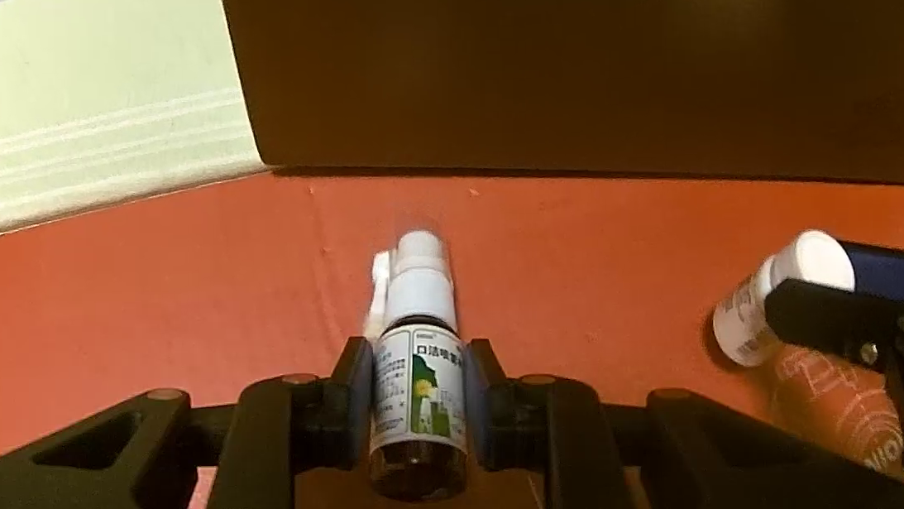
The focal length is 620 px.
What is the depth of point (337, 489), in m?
0.163
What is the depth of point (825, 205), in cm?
23.6
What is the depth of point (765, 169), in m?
0.229
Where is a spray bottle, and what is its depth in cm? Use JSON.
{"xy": [418, 429], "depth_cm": 11.7}
